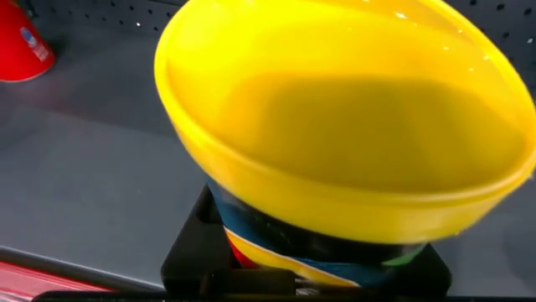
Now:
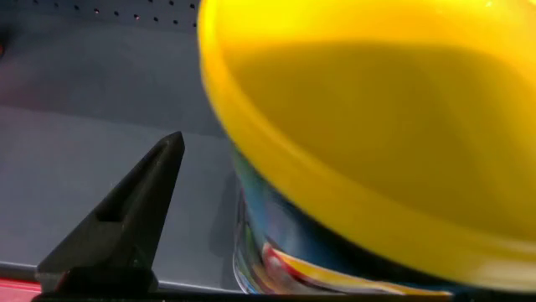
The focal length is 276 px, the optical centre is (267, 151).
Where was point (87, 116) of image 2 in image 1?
[122, 125]
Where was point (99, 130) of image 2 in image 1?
[131, 140]
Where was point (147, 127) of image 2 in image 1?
[175, 139]
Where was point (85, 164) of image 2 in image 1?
[116, 172]
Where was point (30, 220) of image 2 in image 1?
[66, 220]
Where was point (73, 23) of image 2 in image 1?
[117, 36]
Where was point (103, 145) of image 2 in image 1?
[134, 154]
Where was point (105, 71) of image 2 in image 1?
[142, 83]
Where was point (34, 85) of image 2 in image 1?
[79, 93]
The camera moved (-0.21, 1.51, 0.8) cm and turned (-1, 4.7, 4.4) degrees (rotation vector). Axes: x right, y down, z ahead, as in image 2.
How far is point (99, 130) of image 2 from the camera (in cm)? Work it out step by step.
In image 1: (131, 140)
Lens distortion: small
Corrected for the turn = (131, 140) rotated by (1, -4.7, -4.4) degrees = (101, 146)
Parallax in y = 146 - 130 = 16 px
Pixels from centre = 146 - 151 = -5 px
Depth = (focal length × move down - pixels from centre × move ahead) / parallax = (276 × 1.51 - (-5) × 0.8) / 16 = (416.76 - (-4)) / 16 = 420.76 / 16 = 26.3 cm
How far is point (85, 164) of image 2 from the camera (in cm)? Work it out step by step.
In image 1: (116, 172)
Lens distortion: small
Corrected for the turn = (116, 172) rotated by (1, -4.7, -4.4) degrees = (87, 181)
Parallax in y = 181 - 164 = 17 px
Pixels from centre = 181 - 151 = 30 px
Depth = (focal length × move down - pixels from centre × move ahead) / parallax = (276 × 1.51 - 30 × 0.8) / 17 = (416.76 - 24) / 17 = 392.76 / 17 = 23.1 cm
